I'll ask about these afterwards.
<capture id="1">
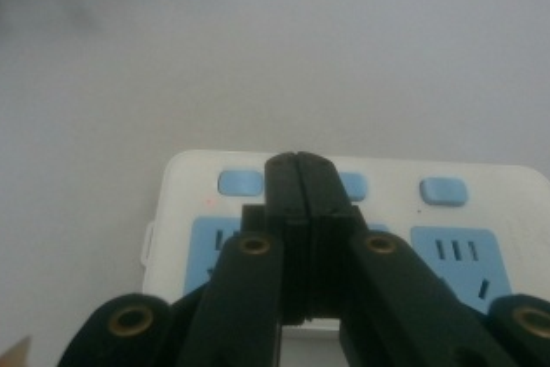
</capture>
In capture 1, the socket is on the right.
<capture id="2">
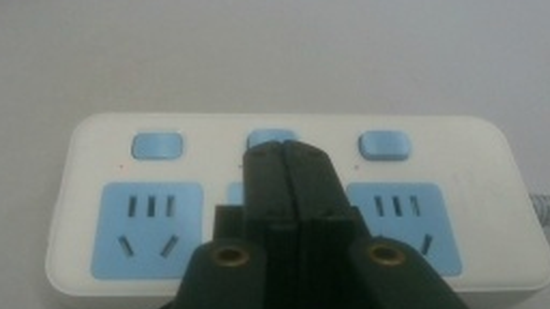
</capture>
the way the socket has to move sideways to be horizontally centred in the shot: right.
